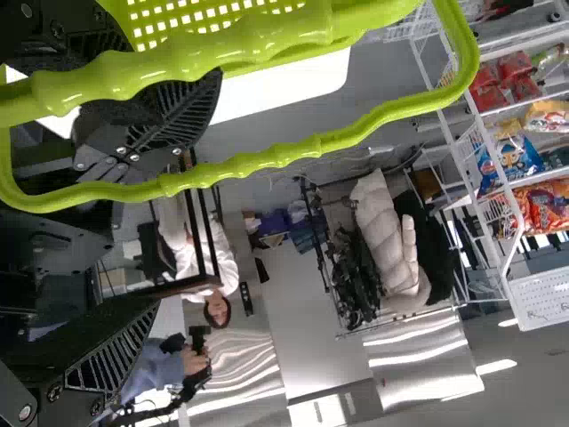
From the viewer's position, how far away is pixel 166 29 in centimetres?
32.8

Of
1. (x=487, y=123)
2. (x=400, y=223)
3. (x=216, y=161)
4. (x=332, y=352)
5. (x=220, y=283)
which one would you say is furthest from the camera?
(x=332, y=352)

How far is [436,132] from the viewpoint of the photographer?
10.413 ft

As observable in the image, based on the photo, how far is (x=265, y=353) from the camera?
363.4 cm

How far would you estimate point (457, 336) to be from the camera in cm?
349.0

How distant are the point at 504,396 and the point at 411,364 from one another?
1324 millimetres

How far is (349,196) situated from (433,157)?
107.1 centimetres

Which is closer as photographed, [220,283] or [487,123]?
[487,123]

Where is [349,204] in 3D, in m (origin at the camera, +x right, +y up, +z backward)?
(0.612, 0.056, -3.245)

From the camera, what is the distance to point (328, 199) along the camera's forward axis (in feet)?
12.030

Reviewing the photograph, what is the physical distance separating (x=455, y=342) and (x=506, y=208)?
266.1cm

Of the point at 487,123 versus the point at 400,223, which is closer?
the point at 487,123

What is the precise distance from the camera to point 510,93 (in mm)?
1442

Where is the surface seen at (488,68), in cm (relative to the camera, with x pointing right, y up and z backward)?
(86.4, 59.7, -145.9)

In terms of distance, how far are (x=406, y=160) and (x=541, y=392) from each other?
289.2 centimetres

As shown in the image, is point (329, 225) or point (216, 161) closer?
point (216, 161)

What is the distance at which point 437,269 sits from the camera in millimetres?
3110

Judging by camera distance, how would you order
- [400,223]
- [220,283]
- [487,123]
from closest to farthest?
1. [487,123]
2. [220,283]
3. [400,223]

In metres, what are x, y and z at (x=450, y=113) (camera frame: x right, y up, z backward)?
(1.323, 0.769, -2.758)

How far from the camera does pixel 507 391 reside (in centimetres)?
395.0

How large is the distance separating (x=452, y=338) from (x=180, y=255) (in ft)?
9.237

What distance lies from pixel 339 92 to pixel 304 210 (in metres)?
1.992

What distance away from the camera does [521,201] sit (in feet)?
4.471
